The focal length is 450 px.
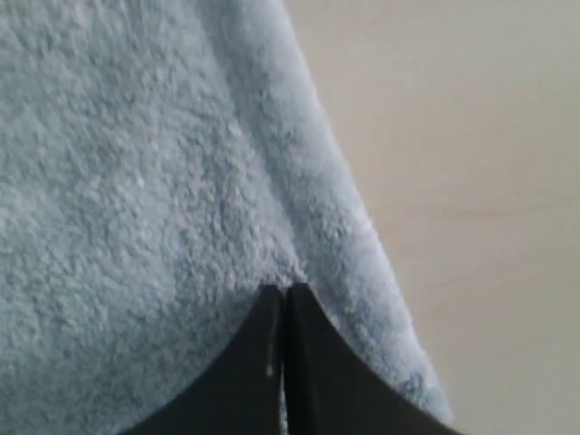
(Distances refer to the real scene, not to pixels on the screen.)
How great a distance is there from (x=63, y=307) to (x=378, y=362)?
87mm

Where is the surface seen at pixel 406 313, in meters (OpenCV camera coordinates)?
(0.035, 0.033, 0.132)

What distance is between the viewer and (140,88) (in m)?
0.116

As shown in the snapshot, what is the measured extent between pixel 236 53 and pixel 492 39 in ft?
0.231

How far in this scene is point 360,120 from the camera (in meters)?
0.126

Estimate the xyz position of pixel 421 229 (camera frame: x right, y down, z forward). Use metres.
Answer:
(0.039, 0.009, 0.131)

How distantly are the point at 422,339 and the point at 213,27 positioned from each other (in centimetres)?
10.8

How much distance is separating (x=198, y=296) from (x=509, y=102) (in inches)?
4.02

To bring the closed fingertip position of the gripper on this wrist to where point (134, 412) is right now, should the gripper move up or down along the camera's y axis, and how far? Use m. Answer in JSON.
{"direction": "down", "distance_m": 0.026}

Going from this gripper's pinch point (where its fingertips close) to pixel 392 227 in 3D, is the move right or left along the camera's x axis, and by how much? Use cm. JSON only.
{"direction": "right", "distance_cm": 3.1}

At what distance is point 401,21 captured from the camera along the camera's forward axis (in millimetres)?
123

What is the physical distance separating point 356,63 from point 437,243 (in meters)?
0.057

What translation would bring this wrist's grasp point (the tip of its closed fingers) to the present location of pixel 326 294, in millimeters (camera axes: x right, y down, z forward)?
(11, -6, 5)

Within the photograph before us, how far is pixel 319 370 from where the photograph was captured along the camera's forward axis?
77 millimetres

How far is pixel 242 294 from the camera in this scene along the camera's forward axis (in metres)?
0.122

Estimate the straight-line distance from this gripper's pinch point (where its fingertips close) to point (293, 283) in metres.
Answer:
0.009

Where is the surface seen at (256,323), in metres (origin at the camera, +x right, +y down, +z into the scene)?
(-0.007, 0.026, 0.094)

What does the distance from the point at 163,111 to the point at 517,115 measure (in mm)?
98

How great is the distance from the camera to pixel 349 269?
4.90 inches

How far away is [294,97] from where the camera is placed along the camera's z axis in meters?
0.120

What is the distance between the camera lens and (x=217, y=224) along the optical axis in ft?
0.394

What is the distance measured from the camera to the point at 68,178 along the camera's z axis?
116 mm
